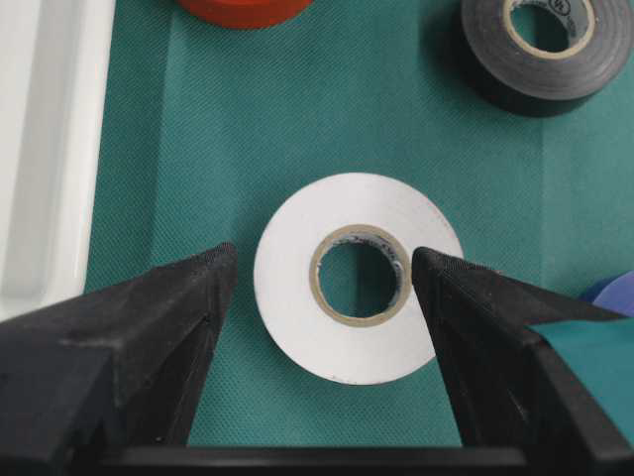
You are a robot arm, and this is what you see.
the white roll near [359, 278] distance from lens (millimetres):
240
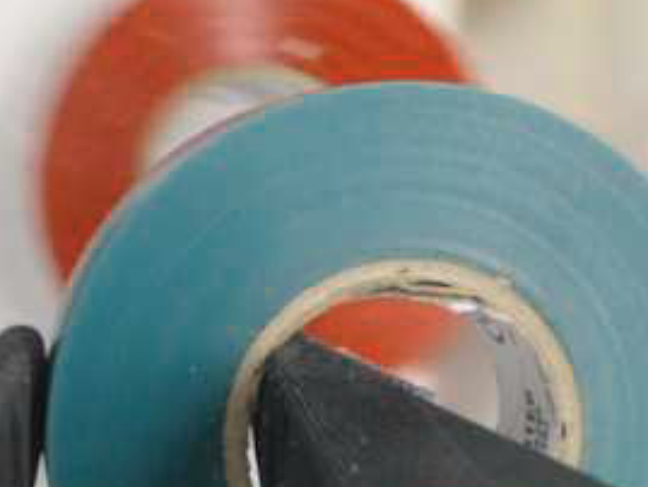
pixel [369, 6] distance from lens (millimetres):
245
